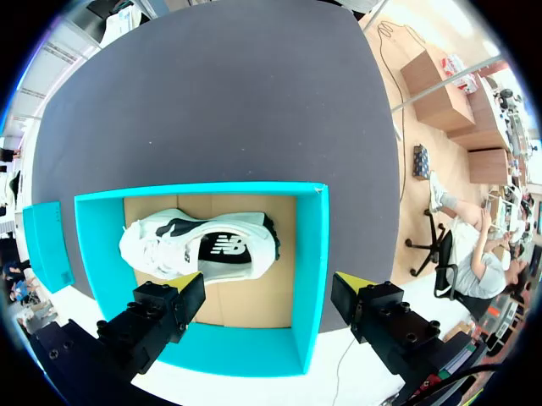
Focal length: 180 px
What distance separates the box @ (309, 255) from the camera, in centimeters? The box @ (309, 255) sits about 22.1 cm away.
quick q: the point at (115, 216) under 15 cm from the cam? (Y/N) N
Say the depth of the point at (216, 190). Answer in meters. It's about 0.165 m away.
